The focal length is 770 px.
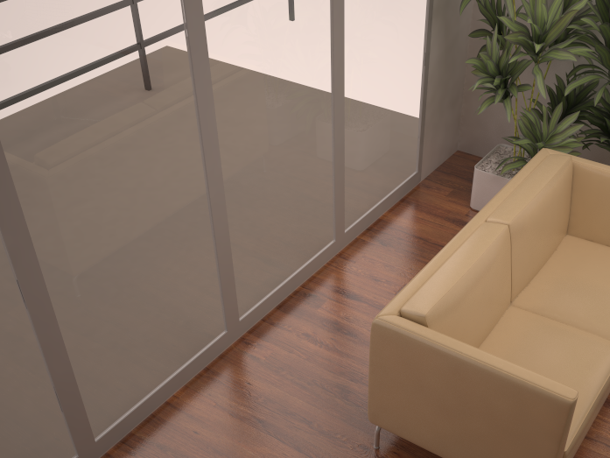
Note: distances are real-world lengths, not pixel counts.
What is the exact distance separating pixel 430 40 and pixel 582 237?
161cm

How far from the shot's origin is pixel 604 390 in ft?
10.8

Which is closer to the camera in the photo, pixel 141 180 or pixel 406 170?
pixel 141 180

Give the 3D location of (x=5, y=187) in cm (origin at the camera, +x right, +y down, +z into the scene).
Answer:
(-102, -13, 273)

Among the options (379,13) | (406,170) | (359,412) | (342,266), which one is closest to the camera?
(359,412)

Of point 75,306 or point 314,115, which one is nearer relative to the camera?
point 75,306

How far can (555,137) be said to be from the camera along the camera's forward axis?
463 cm

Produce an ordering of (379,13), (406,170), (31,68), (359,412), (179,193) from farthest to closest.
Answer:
(406,170) > (379,13) > (359,412) > (179,193) > (31,68)

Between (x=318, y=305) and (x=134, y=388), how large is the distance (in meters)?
1.25

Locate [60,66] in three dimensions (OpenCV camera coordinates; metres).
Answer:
(-0.83, -0.55, 2.78)

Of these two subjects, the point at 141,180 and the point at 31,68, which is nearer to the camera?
the point at 31,68

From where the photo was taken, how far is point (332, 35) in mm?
4081

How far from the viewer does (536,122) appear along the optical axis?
15.4 feet

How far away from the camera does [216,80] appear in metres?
3.46

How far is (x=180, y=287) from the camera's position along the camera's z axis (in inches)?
145

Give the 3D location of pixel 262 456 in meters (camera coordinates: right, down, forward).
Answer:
(-0.20, 1.06, 3.54)

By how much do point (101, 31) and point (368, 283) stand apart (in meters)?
2.29

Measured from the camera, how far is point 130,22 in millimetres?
2979

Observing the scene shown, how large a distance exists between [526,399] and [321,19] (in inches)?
84.8

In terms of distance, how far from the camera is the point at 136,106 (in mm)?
3123

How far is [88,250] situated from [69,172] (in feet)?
1.14

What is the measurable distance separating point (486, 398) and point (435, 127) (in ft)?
9.52

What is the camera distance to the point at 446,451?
3234mm
